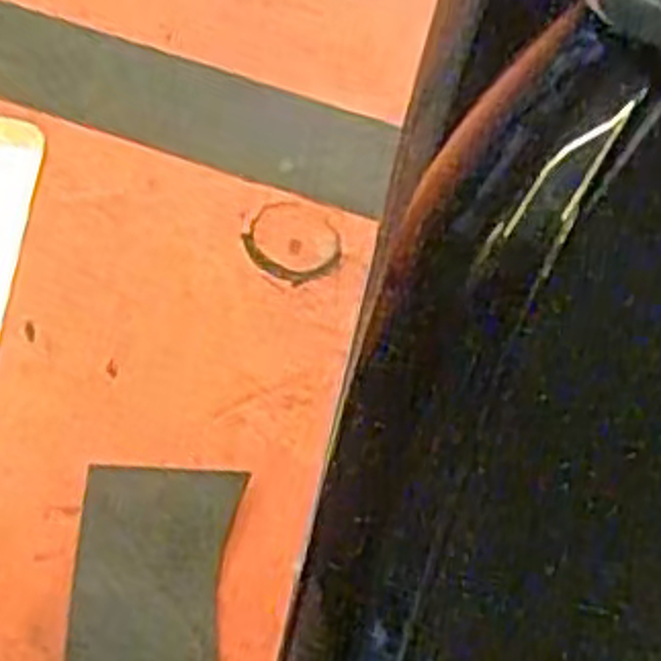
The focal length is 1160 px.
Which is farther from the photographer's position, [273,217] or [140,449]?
[273,217]

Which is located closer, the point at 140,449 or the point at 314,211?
the point at 140,449

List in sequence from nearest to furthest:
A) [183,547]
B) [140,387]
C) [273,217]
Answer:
[183,547] → [140,387] → [273,217]

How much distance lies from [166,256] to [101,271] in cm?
5.0

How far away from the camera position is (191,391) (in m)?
0.803

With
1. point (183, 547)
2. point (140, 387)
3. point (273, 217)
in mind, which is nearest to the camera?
point (183, 547)

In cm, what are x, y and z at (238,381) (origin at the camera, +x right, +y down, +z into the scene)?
(-6.4, 3.5, 80.9)

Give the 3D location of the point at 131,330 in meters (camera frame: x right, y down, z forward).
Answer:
(-0.141, 0.000, 0.826)

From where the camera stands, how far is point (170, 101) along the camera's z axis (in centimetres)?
93.7

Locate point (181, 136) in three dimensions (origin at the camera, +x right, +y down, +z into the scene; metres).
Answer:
(-0.121, -0.156, 0.926)

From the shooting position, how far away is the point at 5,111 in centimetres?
91.6

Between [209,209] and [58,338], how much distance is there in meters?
0.158

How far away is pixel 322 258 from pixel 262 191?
7.5 centimetres

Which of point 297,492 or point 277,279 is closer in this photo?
point 297,492

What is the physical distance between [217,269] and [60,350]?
13.3cm

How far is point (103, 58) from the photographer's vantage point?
96.2cm

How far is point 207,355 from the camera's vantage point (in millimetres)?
818

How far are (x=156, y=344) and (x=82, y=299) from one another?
6.6 cm

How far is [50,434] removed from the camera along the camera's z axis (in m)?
0.772

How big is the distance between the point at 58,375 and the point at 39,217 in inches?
5.22

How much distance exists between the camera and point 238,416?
794 mm

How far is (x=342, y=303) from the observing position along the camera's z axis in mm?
851

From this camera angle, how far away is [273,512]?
0.780 metres
